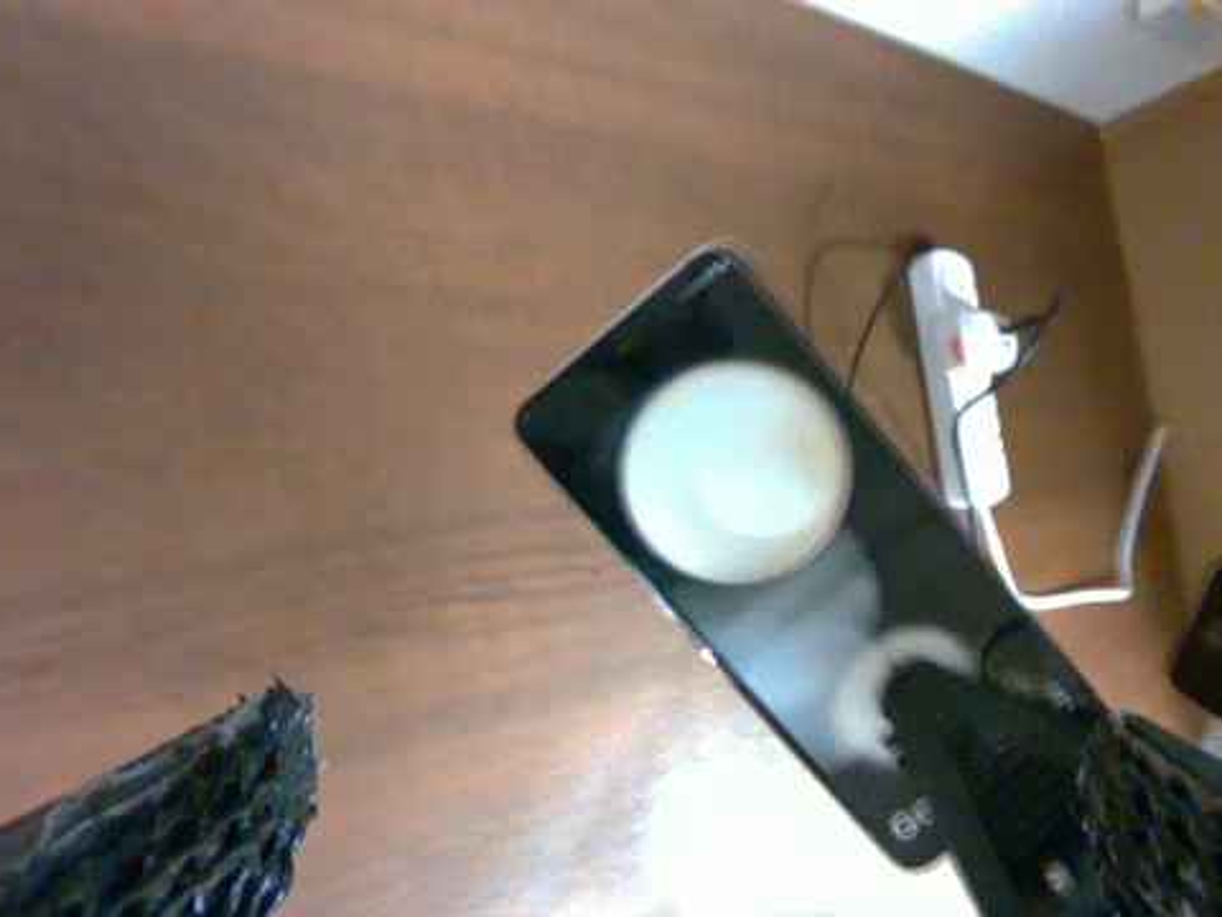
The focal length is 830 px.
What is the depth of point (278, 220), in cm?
37.6
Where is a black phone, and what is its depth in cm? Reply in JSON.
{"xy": [897, 584], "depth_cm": 20.7}
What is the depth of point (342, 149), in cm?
39.8
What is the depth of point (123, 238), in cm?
33.6
